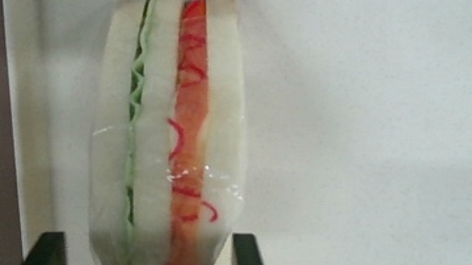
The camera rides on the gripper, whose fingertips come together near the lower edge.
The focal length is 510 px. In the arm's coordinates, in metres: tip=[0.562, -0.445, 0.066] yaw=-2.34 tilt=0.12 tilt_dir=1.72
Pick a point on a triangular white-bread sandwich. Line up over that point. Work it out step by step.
Triangular white-bread sandwich: pixel (168, 152)
Spot straight below the gripper: (150, 253)
Offset right in the picture ~ 0.006 m
Offset up in the picture ~ 0.037 m
Picture right, in the arm's axes = (cos(yaw), sin(yaw)) = (cos(-2.34), sin(-2.34)) = (-0.696, -0.718)
Picture up, in the arm's axes = (-sin(yaw), cos(yaw)) = (0.718, -0.696)
Move = offset right * picture right + offset up * picture up = 0.006 * (-0.696, -0.718) + 0.037 * (0.718, -0.696) = (0.022, -0.030) m
Target = tip + move = (0.562, -0.445) + (0.022, -0.030) = (0.584, -0.475) m
Length of the move = sqrt(0.022**2 + (-0.030)**2) = 0.037 m
Lined up before moving (within 0.02 m)? 0.037 >= 0.02, so no
